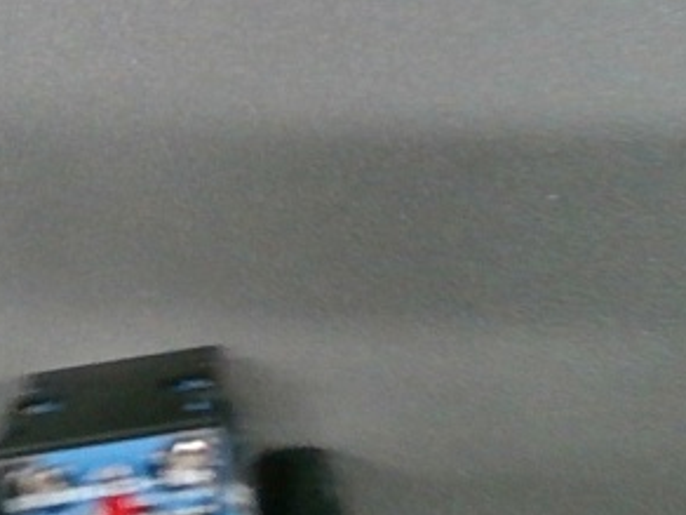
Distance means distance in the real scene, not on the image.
1. Now find how far the point at (x=485, y=27) is from the point at (x=527, y=431). Tell me briefly.
Approximately 6.7 cm.
2. How long would a straight line from the point at (x=590, y=290) to the point at (x=90, y=360) be? Tell me briefly.
approx 8.1 cm
3. The point at (x=177, y=158) from the point at (x=623, y=175), distance? Tell me briefly.
Around 6.9 cm, point to point.
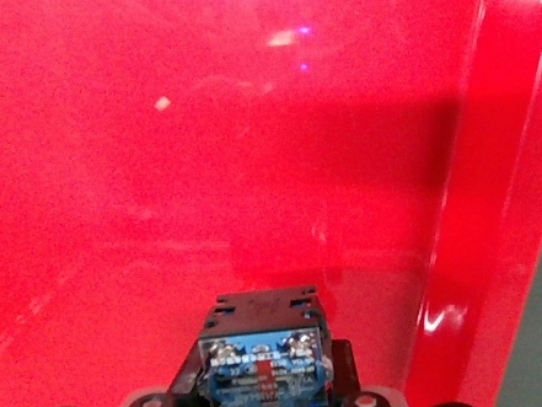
4. Now find how far the point at (x=42, y=100) is from the point at (x=113, y=182). Tell me briefly.
Approximately 3.5 cm.
5. How long would a straight line from the point at (x=30, y=319) to the point at (x=338, y=64) be? Tell me briefly.
approx 15.6 cm
6. The point at (x=468, y=308) from the point at (x=80, y=36), distance? Tell me briefly.
Around 15.5 cm, point to point.
